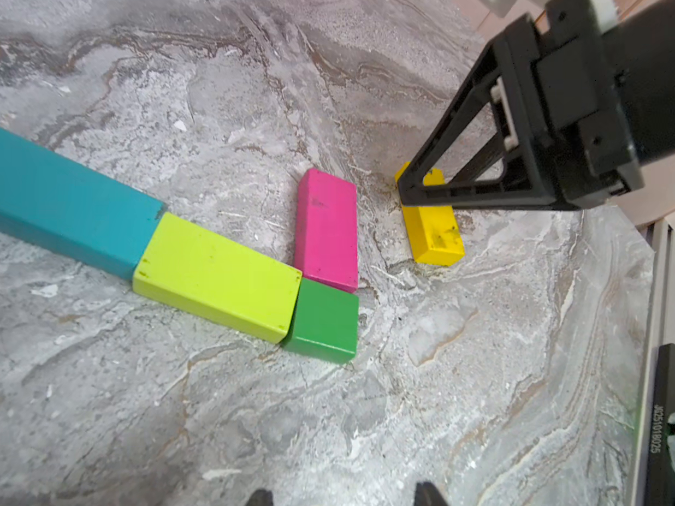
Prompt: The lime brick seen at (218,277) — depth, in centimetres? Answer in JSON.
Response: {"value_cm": 14.2}

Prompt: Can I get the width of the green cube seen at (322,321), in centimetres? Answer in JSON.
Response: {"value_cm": 3.0}

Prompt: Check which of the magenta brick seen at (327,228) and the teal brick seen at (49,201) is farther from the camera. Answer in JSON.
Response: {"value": "magenta brick"}

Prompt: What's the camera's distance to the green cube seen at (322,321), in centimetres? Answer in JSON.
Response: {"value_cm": 15.8}

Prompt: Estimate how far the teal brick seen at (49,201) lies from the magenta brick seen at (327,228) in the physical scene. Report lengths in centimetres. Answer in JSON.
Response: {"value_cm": 10.7}

